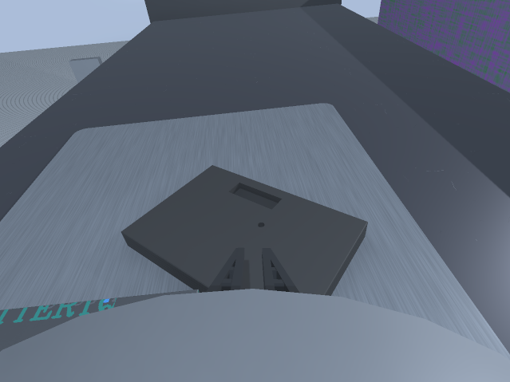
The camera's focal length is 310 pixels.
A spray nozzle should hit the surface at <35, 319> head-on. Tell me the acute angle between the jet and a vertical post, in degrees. 0°
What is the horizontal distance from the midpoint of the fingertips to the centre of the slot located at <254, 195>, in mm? 85 mm
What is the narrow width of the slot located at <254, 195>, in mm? 14 mm
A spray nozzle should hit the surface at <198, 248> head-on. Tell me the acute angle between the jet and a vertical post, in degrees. 0°
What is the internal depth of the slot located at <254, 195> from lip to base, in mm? 6 mm
